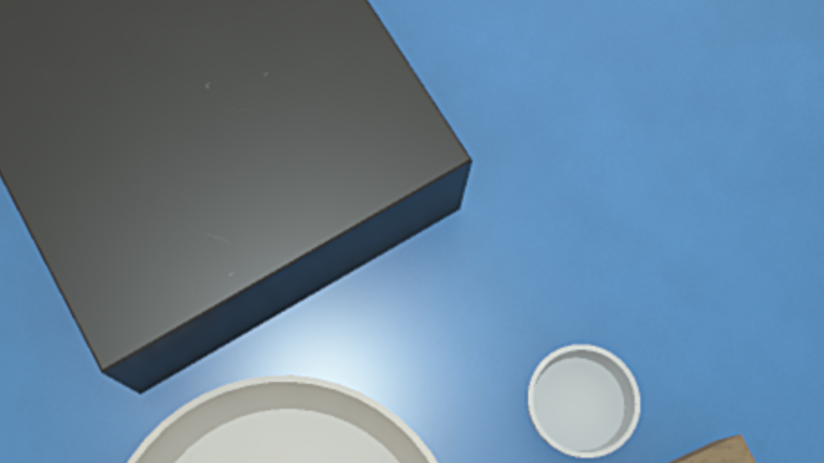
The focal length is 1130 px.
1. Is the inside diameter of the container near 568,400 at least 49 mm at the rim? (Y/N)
N
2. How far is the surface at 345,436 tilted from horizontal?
roughly 0°
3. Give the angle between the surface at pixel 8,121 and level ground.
roughly 0°
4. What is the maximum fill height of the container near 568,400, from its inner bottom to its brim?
roughly 11 mm
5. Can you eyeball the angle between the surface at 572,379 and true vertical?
roughly 90°
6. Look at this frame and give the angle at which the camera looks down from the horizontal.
roughly 75°
